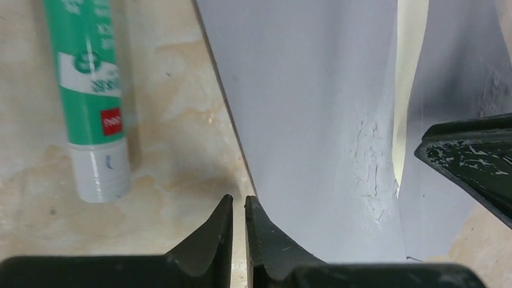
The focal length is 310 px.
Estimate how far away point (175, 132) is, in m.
0.13
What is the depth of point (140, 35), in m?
0.12
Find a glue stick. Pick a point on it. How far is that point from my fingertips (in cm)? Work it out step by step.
Where the fingertips would meet: at (239, 204), depth ≈ 14.9 cm
Glue stick: at (91, 99), depth ≈ 10.0 cm
Forward = object depth - fingertip depth = 10.0 - 14.9 = -4.9 cm
Right of the fingertips ≈ -4.8 cm
Down from the fingertips ≈ -4.0 cm
Straight-line distance = √(forward² + right² + down²) = √((-4.9)² + (-4.8)² + (-4.0)²) = 7.9 cm
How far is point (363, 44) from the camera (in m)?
0.15
